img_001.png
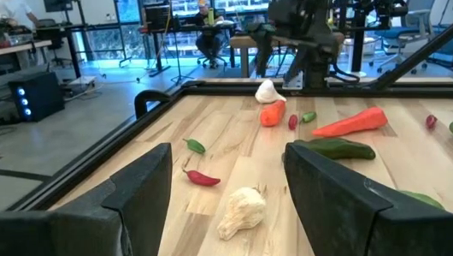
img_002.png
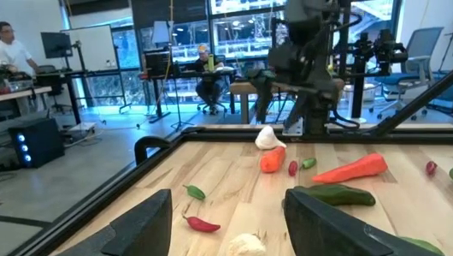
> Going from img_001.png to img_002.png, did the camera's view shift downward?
no
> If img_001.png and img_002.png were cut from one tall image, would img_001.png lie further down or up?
down
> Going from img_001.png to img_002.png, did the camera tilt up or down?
up
